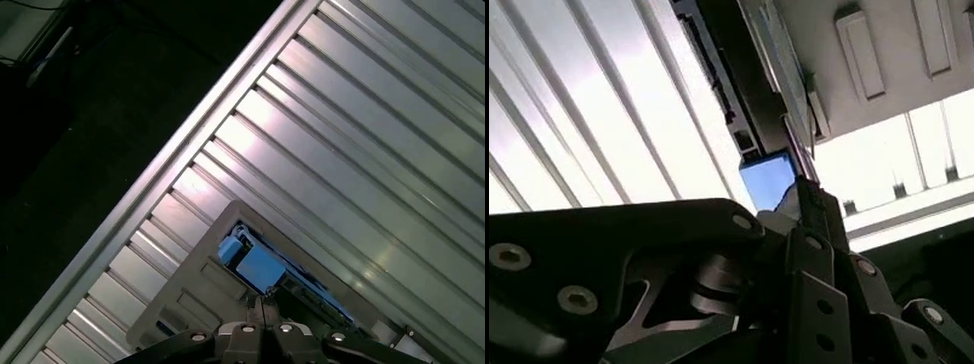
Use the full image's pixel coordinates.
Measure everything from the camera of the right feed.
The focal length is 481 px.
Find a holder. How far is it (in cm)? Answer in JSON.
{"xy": [946, 28], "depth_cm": 28.7}
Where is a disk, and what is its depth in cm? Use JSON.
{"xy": [741, 66], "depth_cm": 17.0}
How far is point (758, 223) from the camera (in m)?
0.117
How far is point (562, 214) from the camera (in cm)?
8.8
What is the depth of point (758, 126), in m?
0.182
